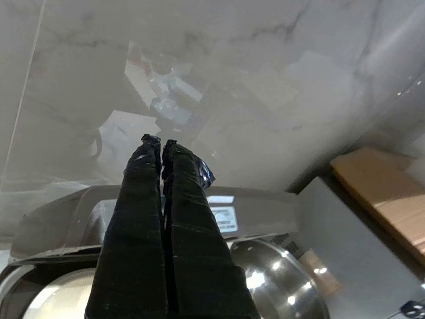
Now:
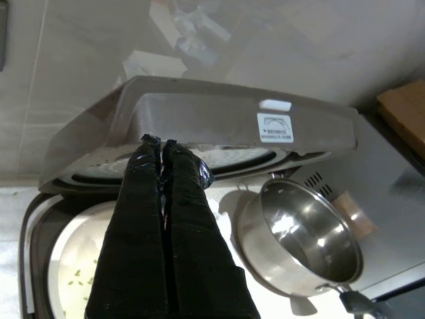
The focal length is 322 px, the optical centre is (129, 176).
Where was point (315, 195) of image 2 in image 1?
[282, 252]
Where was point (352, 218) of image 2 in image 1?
[318, 275]
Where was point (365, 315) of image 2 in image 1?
out of view
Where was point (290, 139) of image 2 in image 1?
[234, 228]
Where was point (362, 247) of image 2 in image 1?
[329, 305]
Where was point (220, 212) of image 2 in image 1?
hidden
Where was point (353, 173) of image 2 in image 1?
[315, 232]
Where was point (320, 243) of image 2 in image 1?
[290, 301]
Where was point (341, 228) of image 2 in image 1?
[309, 285]
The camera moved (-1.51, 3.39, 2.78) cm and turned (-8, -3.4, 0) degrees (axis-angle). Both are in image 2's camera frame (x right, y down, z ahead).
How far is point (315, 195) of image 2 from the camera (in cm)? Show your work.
Same point in image 1: (282, 252)
Lens distortion: small
With the camera's turn undone = (282, 252) rotated by (8, 3.4, 0) degrees = (302, 207)
Disparity in x = 302 − 315 = -13 px
Pixels from centre = 302 − 129 = 173 px
Depth = (focal length × move right − pixels from centre × move ahead) / disparity = (322 × (-1.51) − 173 × 2.78) / (-13) = (-486.22 − 480.94) / (-13) = -967.16 / (-13) = 74.4 cm
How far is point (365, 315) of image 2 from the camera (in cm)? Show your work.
Same point in image 1: out of view, so can't triangulate
Estimated depth ≈ 71.3 cm
